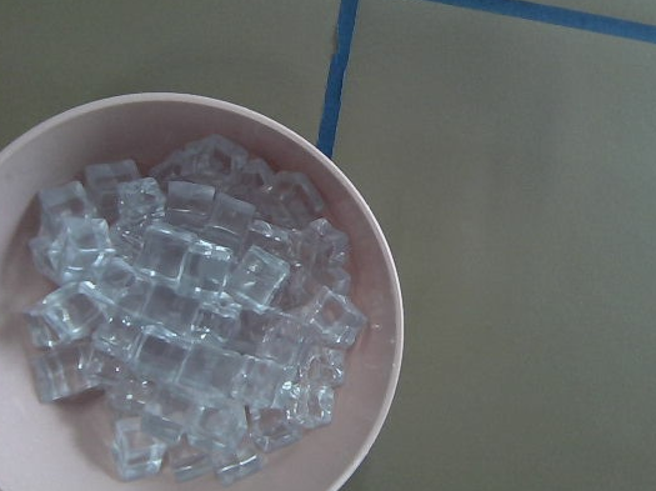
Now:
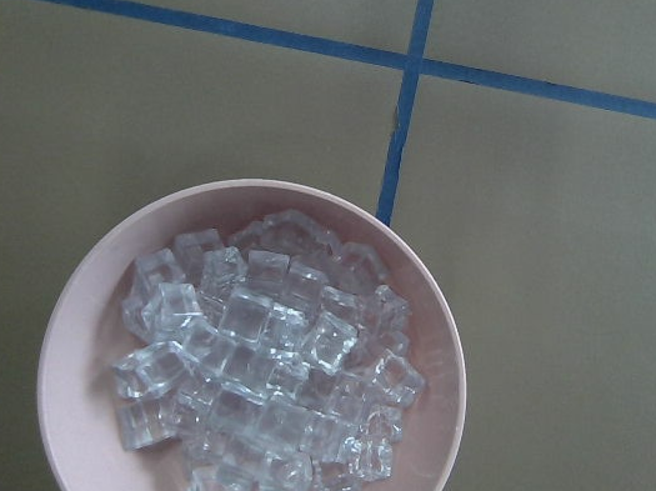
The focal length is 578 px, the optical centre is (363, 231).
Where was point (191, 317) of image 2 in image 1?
[104, 255]
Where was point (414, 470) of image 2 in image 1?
[354, 413]
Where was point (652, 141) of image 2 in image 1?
[614, 61]
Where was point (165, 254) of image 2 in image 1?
[75, 187]
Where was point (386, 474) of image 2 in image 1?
[327, 419]
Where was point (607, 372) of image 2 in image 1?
[566, 310]
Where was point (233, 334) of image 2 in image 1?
[152, 273]
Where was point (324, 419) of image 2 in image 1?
[257, 363]
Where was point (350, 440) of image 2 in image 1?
[287, 385]
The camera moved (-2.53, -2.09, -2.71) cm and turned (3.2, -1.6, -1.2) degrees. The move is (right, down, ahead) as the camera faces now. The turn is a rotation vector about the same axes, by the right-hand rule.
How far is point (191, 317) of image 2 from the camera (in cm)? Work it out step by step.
In image 1: (104, 255)
Lens distortion: small
With the camera's turn undone = (104, 255) rotated by (-3.2, 1.6, 1.2) degrees = (121, 282)
Parallax in x = 121 - 191 = -70 px
Pixels from centre = 121 - 363 = -242 px
Depth = (focal length · move right - pixels from centre · move ahead) / parallax = (578 · (-2.53) - (-242) · (-2.71)) / (-70) = (-1462.34 - 655.82) / (-70) = -2118.16 / (-70) = 30.3 cm
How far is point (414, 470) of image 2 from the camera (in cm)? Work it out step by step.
In image 1: (354, 413)
Lens distortion: small
With the camera's turn undone = (354, 413) rotated by (-3.2, 1.6, 1.2) degrees = (366, 449)
Parallax in x = 366 - 414 = -48 px
Pixels from centre = 366 - 363 = 3 px
Depth = (focal length · move right - pixels from centre · move ahead) / parallax = (578 · (-2.53) - 3 · (-2.71)) / (-48) = (-1462.34 - (-8.13)) / (-48) = -1454.21 / (-48) = 30.3 cm
